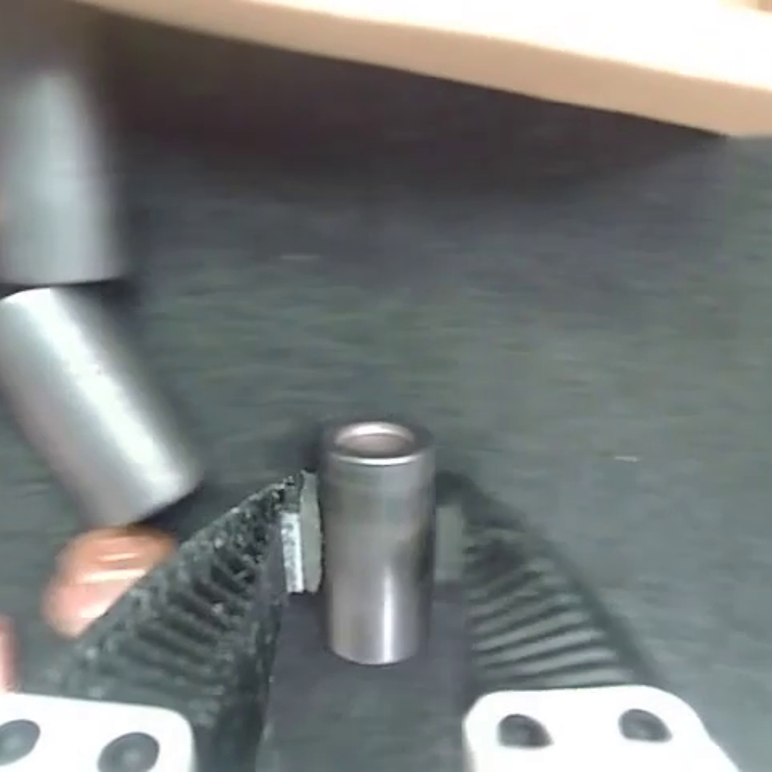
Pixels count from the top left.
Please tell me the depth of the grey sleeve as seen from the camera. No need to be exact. ~11 cm
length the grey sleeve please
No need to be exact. ~4 cm
